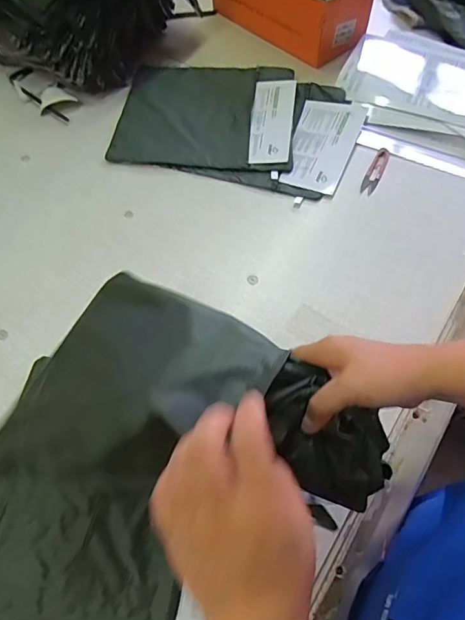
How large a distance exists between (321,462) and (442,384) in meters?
0.11

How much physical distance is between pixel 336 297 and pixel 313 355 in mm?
241

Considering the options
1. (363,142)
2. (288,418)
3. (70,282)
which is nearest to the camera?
(288,418)

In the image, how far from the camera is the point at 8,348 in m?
0.56

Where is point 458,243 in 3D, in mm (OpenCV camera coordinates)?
(328, -97, 650)

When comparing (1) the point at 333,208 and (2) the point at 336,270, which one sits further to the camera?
(1) the point at 333,208

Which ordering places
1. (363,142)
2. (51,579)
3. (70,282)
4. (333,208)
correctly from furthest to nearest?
(363,142) > (333,208) > (70,282) > (51,579)

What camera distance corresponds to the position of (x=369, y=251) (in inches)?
25.14

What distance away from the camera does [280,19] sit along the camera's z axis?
85.0 centimetres

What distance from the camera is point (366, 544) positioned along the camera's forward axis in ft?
1.44

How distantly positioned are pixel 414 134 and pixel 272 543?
2.416 feet

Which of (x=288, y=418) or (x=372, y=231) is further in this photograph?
(x=372, y=231)

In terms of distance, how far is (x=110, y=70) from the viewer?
0.80 m

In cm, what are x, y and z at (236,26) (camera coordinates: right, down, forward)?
(0.9, -58.7, 94.4)

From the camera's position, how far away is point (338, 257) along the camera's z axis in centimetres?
63.2

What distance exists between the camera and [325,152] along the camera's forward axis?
2.427 ft

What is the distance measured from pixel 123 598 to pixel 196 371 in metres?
0.25

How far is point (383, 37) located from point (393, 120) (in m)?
0.32

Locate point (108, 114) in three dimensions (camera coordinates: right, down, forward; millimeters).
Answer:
(-219, -347, 812)

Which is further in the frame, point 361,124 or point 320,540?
point 361,124

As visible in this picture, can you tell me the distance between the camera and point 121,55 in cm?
80.5

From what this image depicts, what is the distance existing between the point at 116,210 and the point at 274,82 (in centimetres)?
38.7

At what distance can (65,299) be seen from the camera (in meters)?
0.60
